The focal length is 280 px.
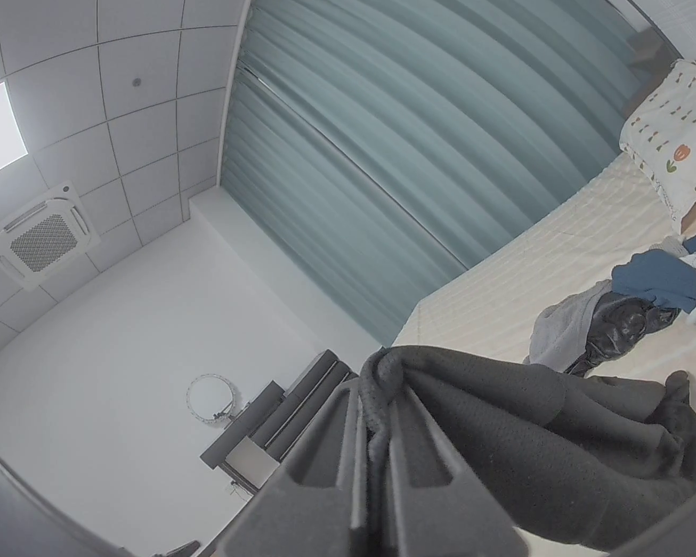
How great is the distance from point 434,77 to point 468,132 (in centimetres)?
36.8

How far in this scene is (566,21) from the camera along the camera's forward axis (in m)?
0.68

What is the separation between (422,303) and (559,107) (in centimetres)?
142.2

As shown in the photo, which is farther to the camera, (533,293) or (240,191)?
(240,191)

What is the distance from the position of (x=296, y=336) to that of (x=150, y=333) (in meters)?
1.63

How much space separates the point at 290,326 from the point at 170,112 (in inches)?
97.66

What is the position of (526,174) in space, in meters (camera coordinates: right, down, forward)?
(0.983, -0.548, 1.264)

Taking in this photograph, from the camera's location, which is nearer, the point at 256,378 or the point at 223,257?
the point at 256,378

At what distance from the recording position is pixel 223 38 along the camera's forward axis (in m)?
1.58

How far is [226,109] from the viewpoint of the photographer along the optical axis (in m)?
2.26

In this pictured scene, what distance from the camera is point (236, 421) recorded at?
7.660 ft

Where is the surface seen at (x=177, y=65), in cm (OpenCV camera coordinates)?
(-132.9, -154.2, 150.7)

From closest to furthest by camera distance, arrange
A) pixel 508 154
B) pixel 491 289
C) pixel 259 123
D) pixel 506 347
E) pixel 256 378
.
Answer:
pixel 506 347
pixel 491 289
pixel 508 154
pixel 259 123
pixel 256 378

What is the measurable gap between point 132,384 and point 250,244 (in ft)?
6.50

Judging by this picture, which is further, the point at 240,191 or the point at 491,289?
the point at 240,191

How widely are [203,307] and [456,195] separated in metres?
2.83

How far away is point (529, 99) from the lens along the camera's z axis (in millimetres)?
1021

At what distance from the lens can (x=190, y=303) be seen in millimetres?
2923

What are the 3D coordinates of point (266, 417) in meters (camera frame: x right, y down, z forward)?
(-0.772, 1.324, 2.480)

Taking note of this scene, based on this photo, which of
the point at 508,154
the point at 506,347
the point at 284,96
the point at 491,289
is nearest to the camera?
the point at 506,347

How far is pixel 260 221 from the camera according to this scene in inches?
124.66

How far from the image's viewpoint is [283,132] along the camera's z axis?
6.874 ft

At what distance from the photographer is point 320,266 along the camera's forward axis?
2.98 meters
